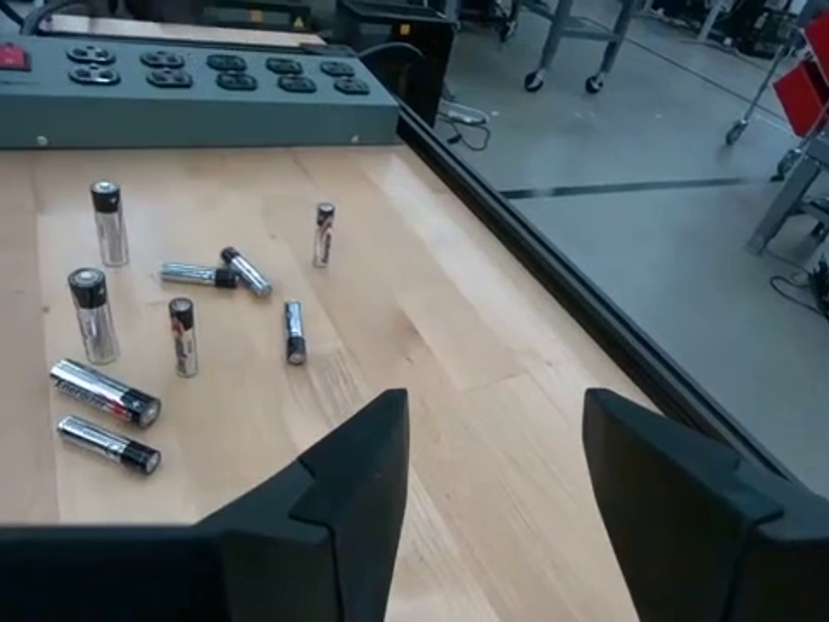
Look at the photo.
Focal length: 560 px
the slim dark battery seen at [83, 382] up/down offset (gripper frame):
down by 60 millimetres
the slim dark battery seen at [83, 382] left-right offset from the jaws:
left by 169 millimetres
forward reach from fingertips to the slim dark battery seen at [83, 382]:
125 millimetres
